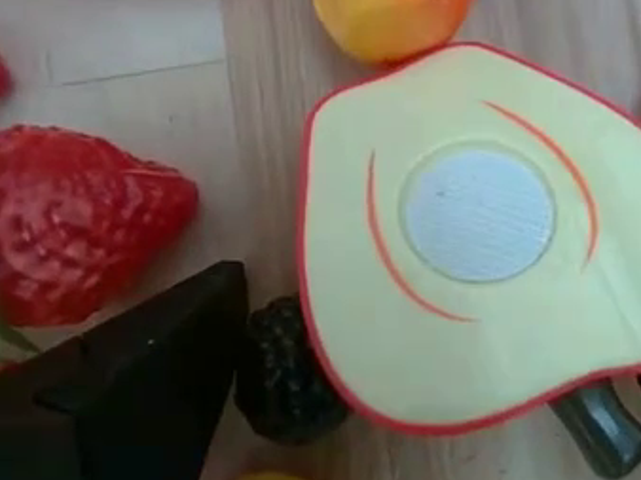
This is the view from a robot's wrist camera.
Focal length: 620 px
**Please find the distance between the dark berry and the gripper's fingertips. Use metres. Return JSON.**
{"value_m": 0.032}

**Is the large glossy red fruit located at 82,207 sitting left or right of the fingertips? Return JSON.**
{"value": "left"}

**Per the end effector's camera, does it need to go up or down to point at the large glossy red fruit located at 82,207? Return JSON.**
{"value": "up"}

**How far left or right, up or down, and forward or back must the fingertips move to reach the halved apple located at 512,253 (metres)? Return JSON. Use signs: + is right and up and forward.**
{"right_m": 0.006, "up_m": 0.021, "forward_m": -0.029}

